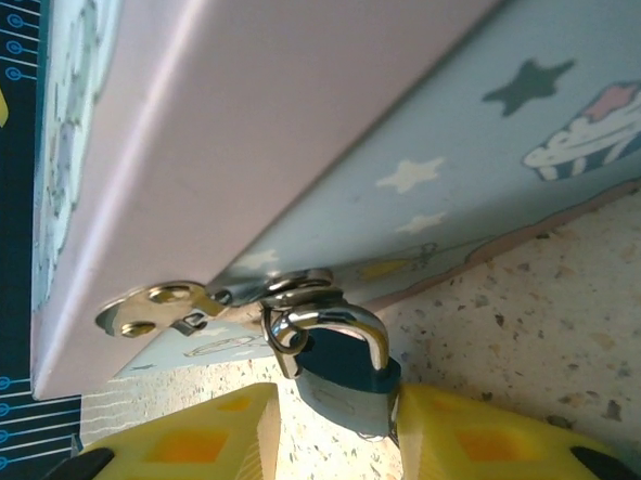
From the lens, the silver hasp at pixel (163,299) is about 6.3 cm away.
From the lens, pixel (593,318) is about 7.1 cm away.
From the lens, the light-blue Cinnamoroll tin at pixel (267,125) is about 3.6 cm away.
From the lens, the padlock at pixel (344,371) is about 9.2 cm away.
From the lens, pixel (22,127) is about 60.5 cm away.
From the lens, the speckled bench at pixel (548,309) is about 7.8 cm away.
